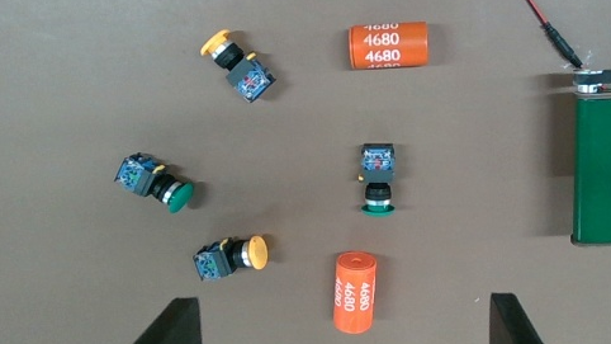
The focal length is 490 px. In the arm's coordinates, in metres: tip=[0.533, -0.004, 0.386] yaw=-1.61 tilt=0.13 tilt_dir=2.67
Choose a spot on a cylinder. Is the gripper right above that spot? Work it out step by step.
Cylinder: pixel (393, 45)
Spot straight below the gripper: (390, 102)
Offset right in the image ≈ 0.005 m
Offset up in the image ≈ 0.066 m
Image right, in the arm's axes = (cos(yaw), sin(yaw)) = (cos(-1.61), sin(-1.61)) = (-0.039, -0.999)
Image up, in the arm's axes = (-sin(yaw), cos(yaw)) = (0.999, -0.039)
Move = offset right × image right + offset up × image up = 0.005 × (-0.039, -0.999) + 0.066 × (0.999, -0.039) = (0.066, -0.008) m
Target = tip + move = (0.533, -0.004) + (0.066, -0.008) = (0.599, -0.012) m
Distance to move = √(0.066² + (-0.008)²) = 0.066 m
Lined up (within 0.02 m)? 0.066 ≥ 0.02, so no
